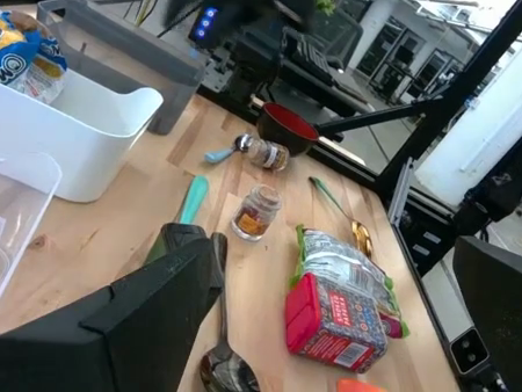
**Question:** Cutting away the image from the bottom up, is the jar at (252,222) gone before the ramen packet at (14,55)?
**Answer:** yes

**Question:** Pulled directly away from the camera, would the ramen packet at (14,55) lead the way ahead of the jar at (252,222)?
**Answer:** no

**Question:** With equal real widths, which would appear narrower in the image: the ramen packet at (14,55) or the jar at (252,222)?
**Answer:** the jar

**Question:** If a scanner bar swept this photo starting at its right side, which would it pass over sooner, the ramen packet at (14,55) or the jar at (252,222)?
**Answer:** the jar

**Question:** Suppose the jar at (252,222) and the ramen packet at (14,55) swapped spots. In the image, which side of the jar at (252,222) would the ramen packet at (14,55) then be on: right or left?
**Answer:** right

